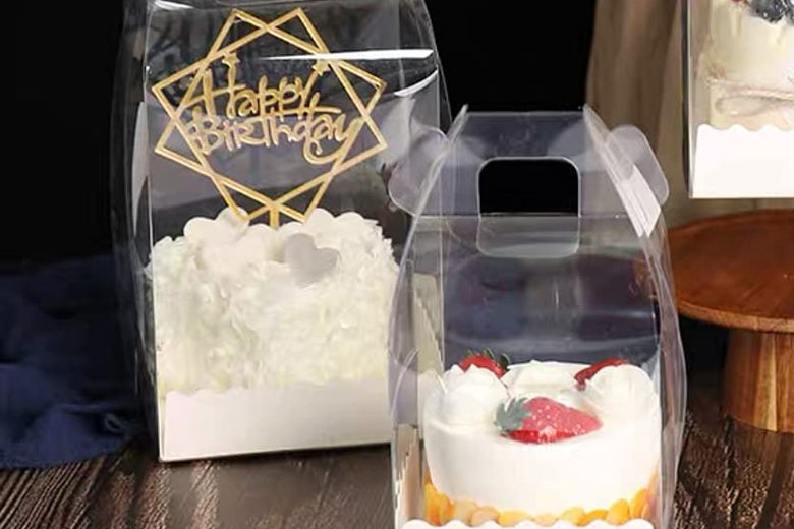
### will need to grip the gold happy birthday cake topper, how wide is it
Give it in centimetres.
11 cm

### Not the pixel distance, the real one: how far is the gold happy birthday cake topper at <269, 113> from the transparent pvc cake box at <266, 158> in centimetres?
2 cm

